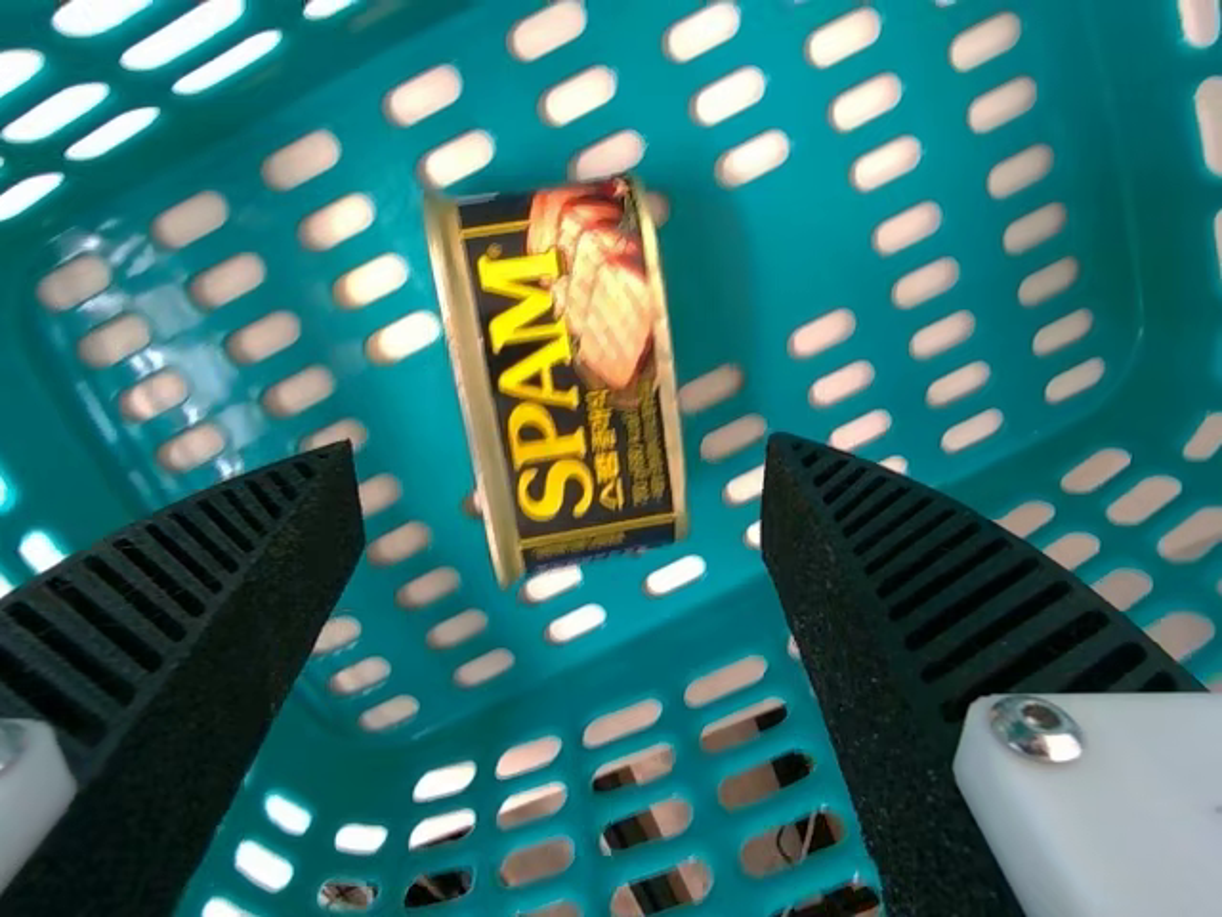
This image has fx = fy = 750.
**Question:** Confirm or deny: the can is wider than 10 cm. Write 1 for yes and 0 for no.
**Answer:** 0

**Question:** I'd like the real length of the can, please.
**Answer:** 8.7 cm.

